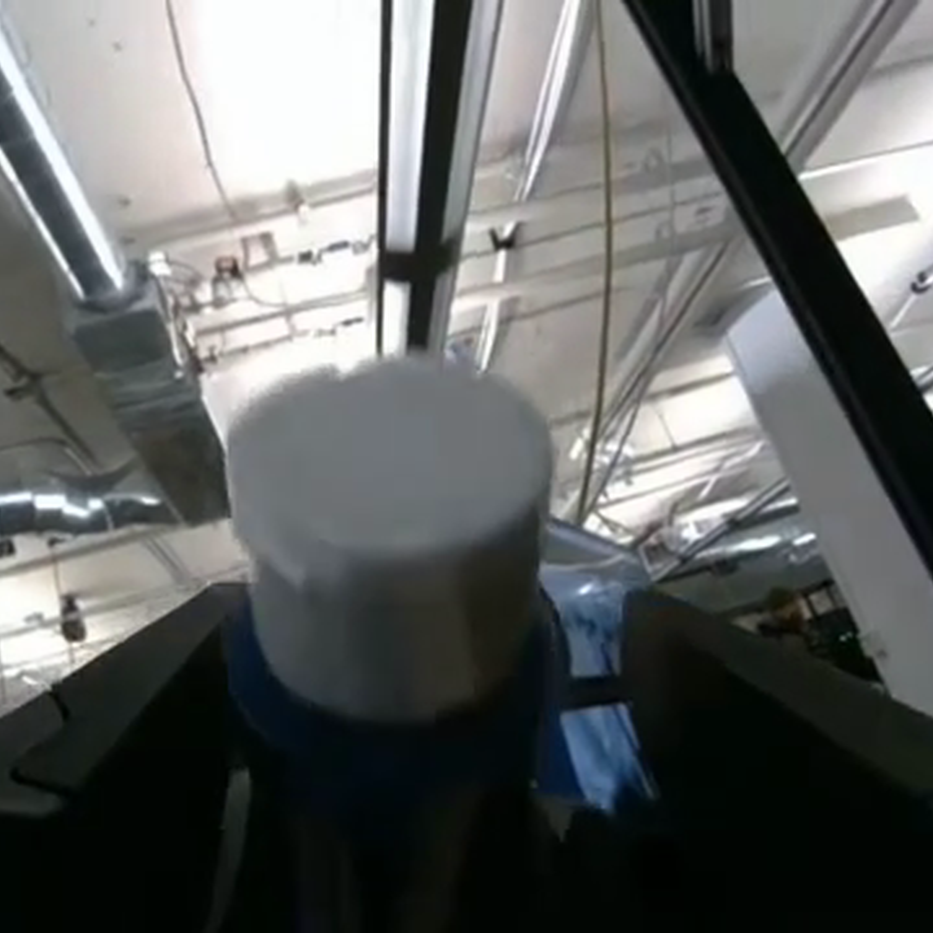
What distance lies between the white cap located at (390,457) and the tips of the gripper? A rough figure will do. About 4cm.
